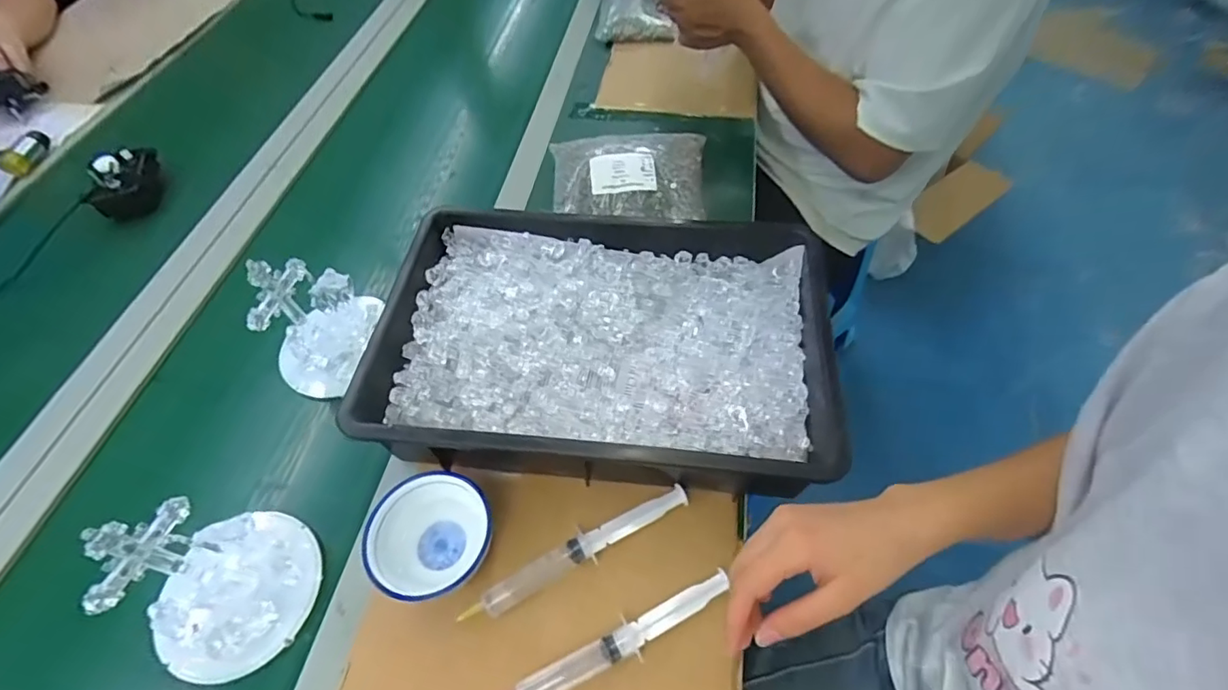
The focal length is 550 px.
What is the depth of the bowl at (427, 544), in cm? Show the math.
Endpoints: (427, 471), (427, 600)
Actual size ≈ 10.8 cm
Size in pixels = 600 - 471 = 129 px
Depth = focal length · actual size / size in pixels = 550 · 10.8 / 129 = 46.0 cm
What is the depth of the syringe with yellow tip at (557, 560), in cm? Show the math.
Endpoints: (458, 621), (683, 488)
Actual size ≈ 22.0 cm
Size in pixels = √((683 - 458)² + (621 - 488)²) = 261 px
Depth = focal length · actual size / size in pixels = 550 · 22.0 / 261 = 46.4 cm
